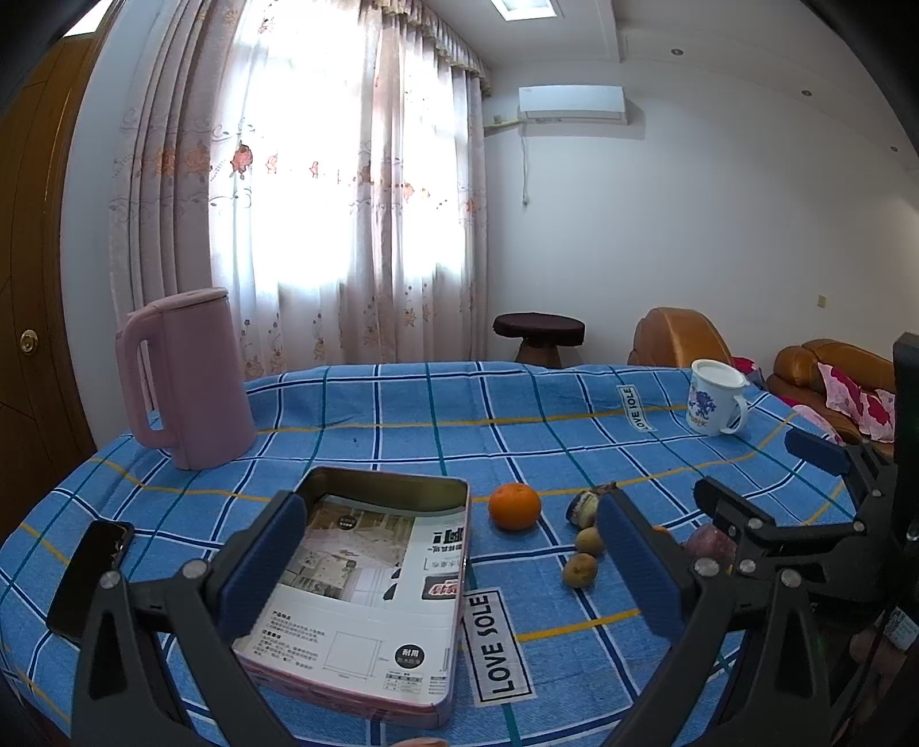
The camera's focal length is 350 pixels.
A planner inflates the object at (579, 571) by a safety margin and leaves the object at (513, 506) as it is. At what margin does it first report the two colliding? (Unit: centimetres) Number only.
5.8
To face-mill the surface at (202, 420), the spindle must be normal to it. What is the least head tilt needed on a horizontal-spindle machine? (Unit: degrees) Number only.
6
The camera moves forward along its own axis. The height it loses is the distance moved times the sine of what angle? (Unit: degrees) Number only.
19
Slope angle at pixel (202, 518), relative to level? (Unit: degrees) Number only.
0
